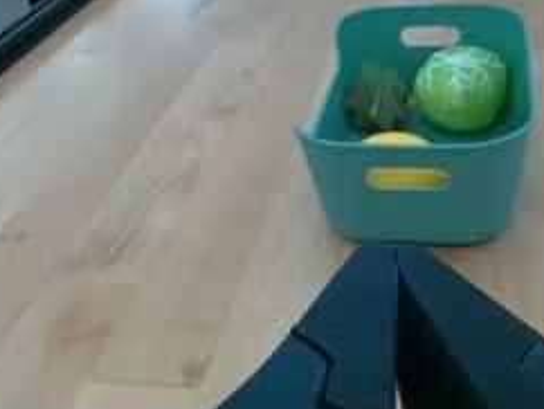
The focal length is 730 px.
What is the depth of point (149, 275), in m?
0.33
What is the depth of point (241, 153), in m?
0.42
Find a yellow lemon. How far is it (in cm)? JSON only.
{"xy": [383, 178], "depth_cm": 31.2}
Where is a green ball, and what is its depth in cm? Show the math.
Pixel: (464, 79)
Edge pixels: (414, 88), (506, 88)
Size in pixels = 506 − 414 = 92 px
Actual size ≈ 4.9 cm
Distance from the camera = focal length × actual size / size in pixels = 730 × 4.9 / 92 = 38.9 cm
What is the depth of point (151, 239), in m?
0.35
